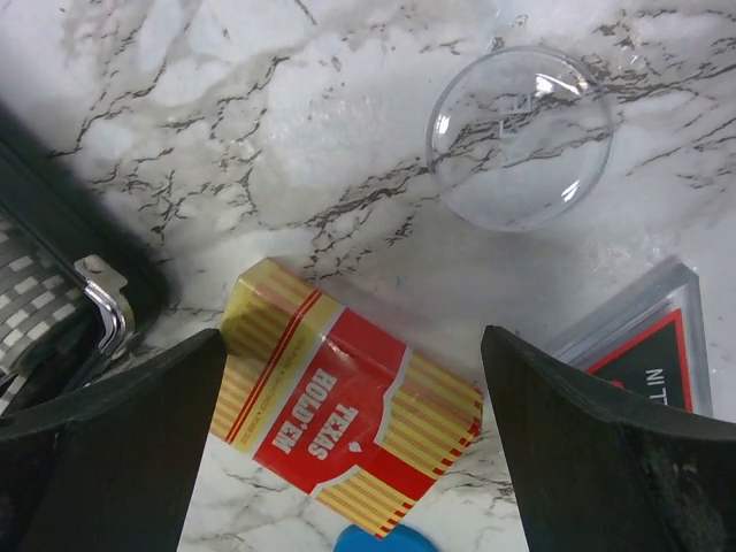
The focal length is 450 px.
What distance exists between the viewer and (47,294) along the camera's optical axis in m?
0.14

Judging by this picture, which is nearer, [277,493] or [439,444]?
[439,444]

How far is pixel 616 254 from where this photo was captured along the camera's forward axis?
0.13m

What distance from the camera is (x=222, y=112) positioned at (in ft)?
0.48

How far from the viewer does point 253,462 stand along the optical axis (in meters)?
0.20

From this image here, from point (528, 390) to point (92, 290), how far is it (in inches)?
5.12

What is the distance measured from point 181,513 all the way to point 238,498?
104 mm

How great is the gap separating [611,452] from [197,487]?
0.652 ft

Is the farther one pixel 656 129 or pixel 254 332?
pixel 254 332

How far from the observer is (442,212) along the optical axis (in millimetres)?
142

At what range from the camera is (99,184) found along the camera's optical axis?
16.6 centimetres

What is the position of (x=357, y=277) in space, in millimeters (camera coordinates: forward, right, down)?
(156, -5, 0)

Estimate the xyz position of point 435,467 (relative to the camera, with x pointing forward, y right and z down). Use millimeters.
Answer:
(148, 21, 62)

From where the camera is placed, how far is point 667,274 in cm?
13.2

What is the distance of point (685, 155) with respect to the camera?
0.12 m

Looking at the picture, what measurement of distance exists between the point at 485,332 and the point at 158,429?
9.7 centimetres

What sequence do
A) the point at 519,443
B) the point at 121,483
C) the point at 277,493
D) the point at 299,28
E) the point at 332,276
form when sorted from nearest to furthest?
the point at 121,483
the point at 519,443
the point at 299,28
the point at 332,276
the point at 277,493
